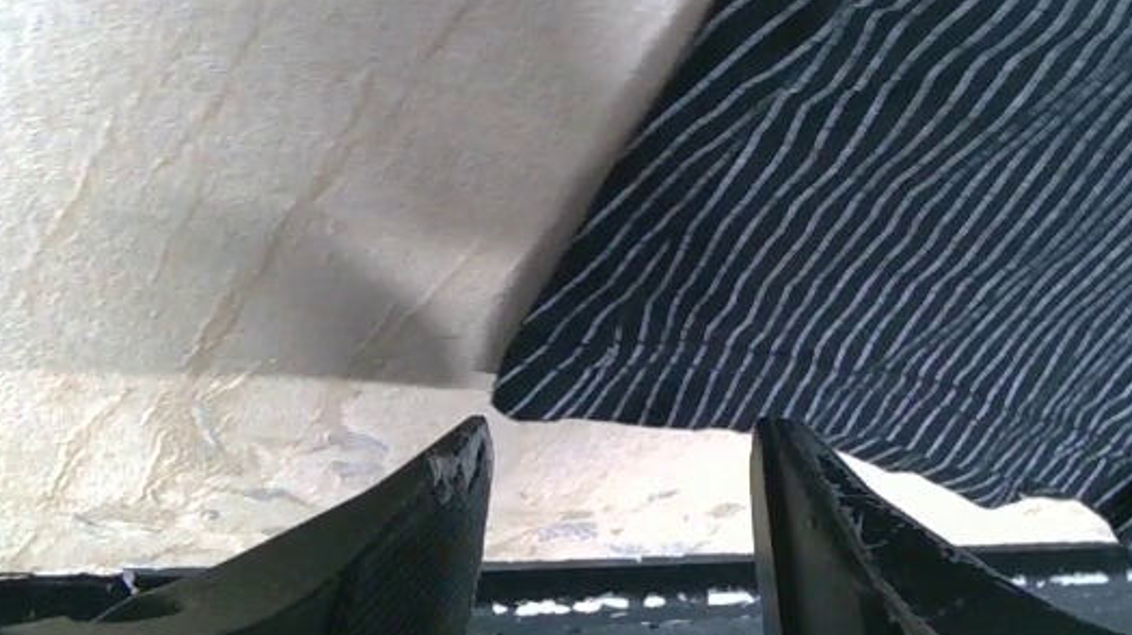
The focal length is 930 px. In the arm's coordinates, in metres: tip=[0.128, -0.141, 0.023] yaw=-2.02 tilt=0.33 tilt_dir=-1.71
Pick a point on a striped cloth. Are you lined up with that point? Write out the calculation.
Striped cloth: at (1098, 184)
Going straight down, the gripper lands at: (618, 372)
Error right in the picture ≈ 0.088 m
Error up in the picture ≈ 0.022 m
Picture right, in the arm's axes = (cos(yaw), sin(yaw)) = (cos(-2.02), sin(-2.02)) = (-0.434, -0.901)
Picture up, in the arm's axes = (-sin(yaw), cos(yaw)) = (0.901, -0.434)
Move = error right × picture right + error up × picture up = 0.088 × (-0.434, -0.901) + 0.022 × (0.901, -0.434) = (-0.018, -0.089) m
Goal = tip + move = (0.128, -0.141) + (-0.018, -0.089) = (0.110, -0.230) m
Distance to move = √((-0.018)² + (-0.089)²) = 0.091 m
Lined up (within 0.02 m)? 0.091 ≥ 0.02, so no
